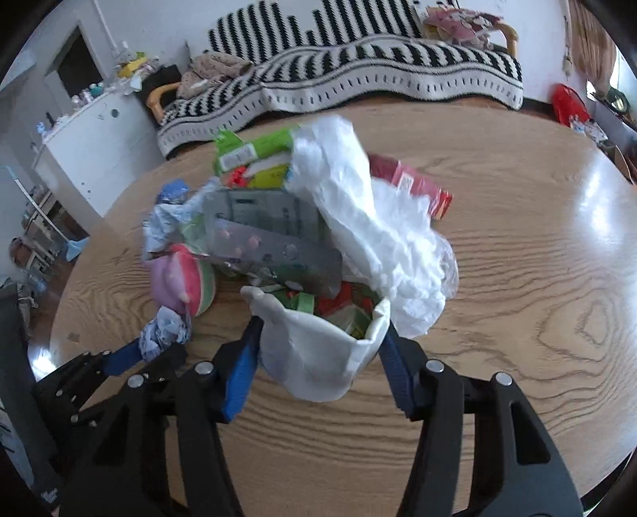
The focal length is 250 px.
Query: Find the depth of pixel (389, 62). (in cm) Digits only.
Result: 60
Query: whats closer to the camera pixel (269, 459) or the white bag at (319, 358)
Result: white bag at (319, 358)
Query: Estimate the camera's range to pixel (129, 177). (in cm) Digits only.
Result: 112
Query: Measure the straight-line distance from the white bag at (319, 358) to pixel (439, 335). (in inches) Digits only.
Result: 3
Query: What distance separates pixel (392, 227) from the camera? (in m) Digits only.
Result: 0.11
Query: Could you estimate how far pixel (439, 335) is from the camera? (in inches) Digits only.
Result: 5
